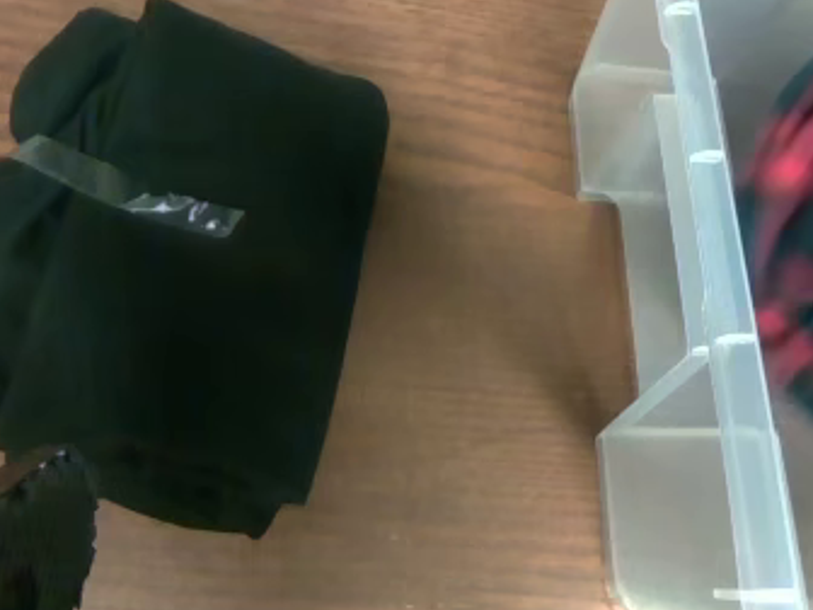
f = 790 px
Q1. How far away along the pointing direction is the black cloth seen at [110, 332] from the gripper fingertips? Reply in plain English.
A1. Only counting the approach direction, the black cloth seen at [110, 332] is forward of the fingertip plane by 0.129 m.

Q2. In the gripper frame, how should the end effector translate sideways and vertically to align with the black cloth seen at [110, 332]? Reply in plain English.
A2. To line the gripper up with the black cloth seen at [110, 332] in its own frame, it should move 0.105 m to the left and 0.071 m down.

